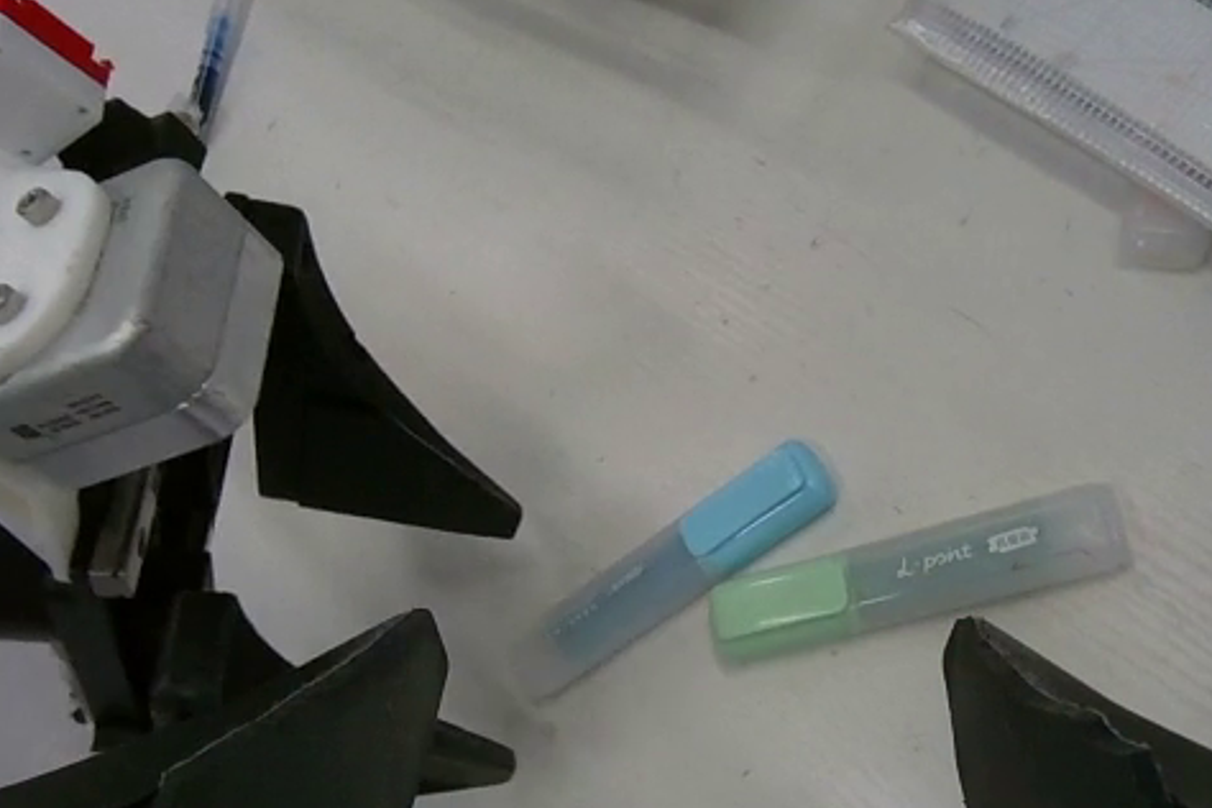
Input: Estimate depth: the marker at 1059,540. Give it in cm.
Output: 25.8
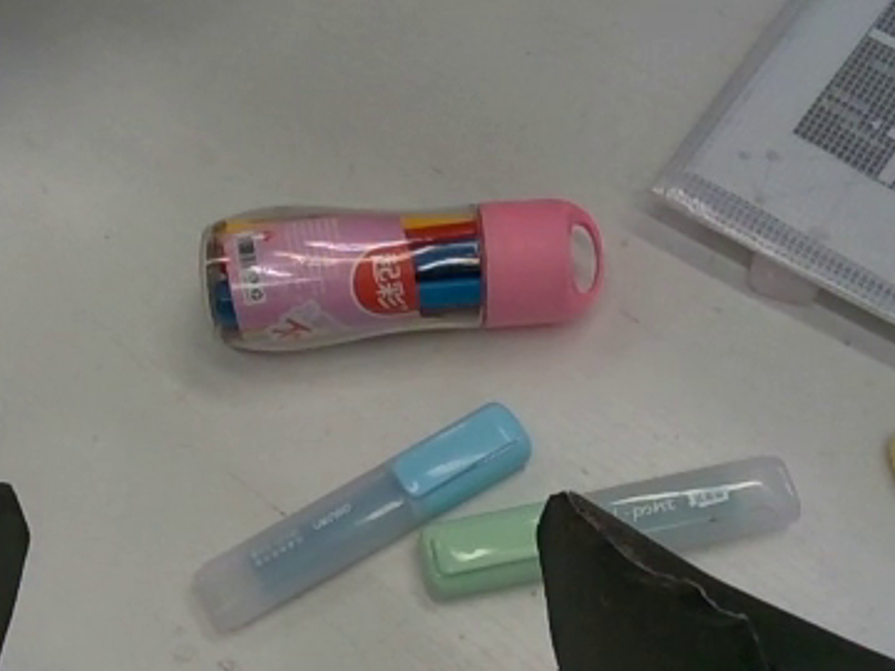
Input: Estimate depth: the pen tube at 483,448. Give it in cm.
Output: 31.5
